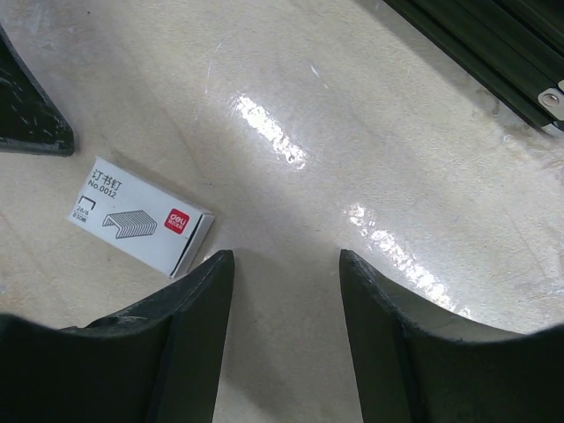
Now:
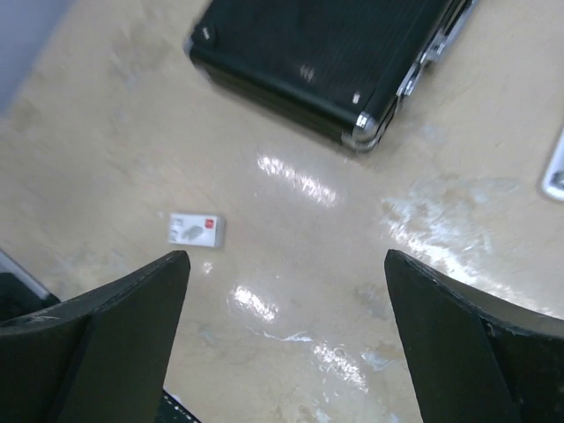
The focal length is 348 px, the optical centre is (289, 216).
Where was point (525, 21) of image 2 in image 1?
out of view
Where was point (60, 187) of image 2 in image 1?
out of view
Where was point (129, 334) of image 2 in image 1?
on the gripper
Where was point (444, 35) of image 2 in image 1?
out of view
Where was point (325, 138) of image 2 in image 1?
[469, 83]
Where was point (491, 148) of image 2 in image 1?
out of view
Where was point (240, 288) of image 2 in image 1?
hidden
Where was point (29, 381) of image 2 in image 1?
on the gripper
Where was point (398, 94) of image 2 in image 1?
out of view
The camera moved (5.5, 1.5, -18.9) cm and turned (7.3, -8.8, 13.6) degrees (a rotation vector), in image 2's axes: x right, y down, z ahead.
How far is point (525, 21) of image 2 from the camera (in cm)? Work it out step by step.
Same point in image 1: out of view, so can't triangulate
Estimated depth ≈ 31.2 cm
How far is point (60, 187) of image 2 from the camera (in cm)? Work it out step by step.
Same point in image 1: out of view, so can't triangulate
Estimated depth ≈ 40.7 cm
